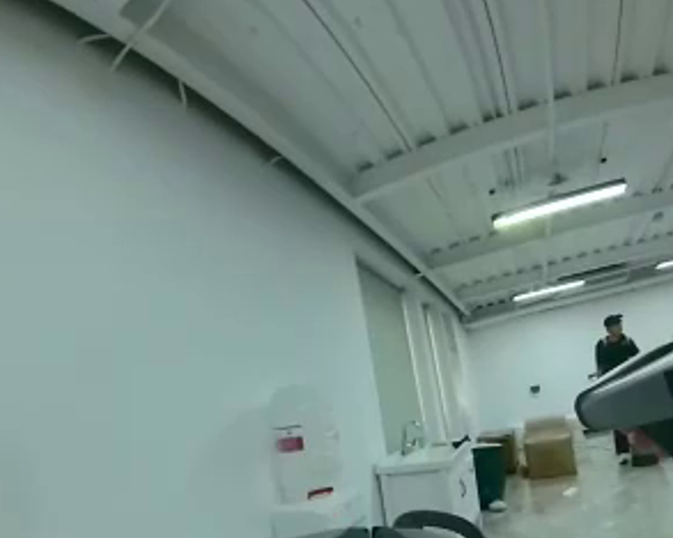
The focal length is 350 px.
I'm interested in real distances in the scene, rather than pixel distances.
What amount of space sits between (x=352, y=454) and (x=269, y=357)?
3.000ft

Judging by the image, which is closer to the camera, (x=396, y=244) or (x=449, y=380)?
(x=396, y=244)

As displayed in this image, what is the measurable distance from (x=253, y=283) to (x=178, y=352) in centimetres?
63.7

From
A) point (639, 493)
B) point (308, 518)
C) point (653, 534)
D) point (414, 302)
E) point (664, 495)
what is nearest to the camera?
point (308, 518)

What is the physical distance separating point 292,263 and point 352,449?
1.28 meters

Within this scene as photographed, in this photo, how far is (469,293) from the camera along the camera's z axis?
5240mm

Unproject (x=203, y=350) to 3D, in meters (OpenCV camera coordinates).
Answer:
(-0.571, 0.327, 1.412)

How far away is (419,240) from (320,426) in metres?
3.27

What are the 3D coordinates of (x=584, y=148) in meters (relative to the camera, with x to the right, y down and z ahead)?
(2.229, -1.238, 2.819)

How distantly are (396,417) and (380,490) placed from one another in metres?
1.14

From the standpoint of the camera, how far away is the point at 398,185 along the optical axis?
2827 millimetres

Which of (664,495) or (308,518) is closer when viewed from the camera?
(308,518)

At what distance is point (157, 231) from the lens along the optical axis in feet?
4.75

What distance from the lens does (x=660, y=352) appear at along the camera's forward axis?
0.18 meters

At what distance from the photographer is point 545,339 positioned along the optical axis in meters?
4.90

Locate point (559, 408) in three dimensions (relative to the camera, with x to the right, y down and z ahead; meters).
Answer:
(3.552, 2.063, 4.531)

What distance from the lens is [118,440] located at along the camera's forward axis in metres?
0.96

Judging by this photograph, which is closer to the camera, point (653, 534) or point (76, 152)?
point (76, 152)

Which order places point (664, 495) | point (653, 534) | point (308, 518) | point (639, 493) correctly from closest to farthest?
point (308, 518) → point (653, 534) → point (664, 495) → point (639, 493)

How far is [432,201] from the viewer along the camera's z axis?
11.630 feet

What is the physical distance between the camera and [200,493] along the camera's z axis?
109.8 cm

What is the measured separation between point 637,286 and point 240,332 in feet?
20.19

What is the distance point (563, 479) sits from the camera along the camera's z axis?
3200 millimetres
